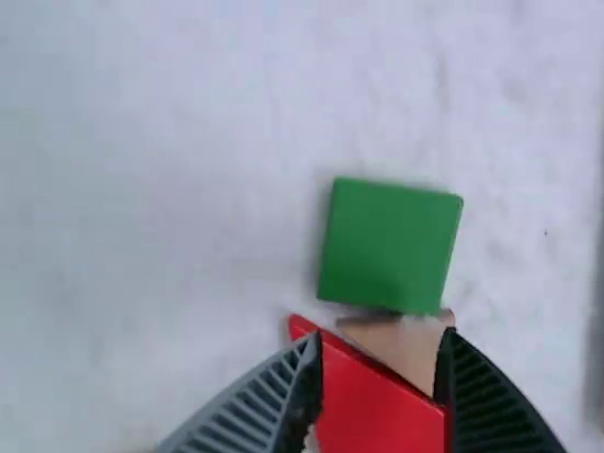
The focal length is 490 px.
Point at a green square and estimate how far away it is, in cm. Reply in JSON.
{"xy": [389, 246], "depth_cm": 13.4}
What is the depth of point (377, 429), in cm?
15.1
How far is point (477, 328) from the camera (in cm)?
15.0
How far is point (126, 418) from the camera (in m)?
0.159
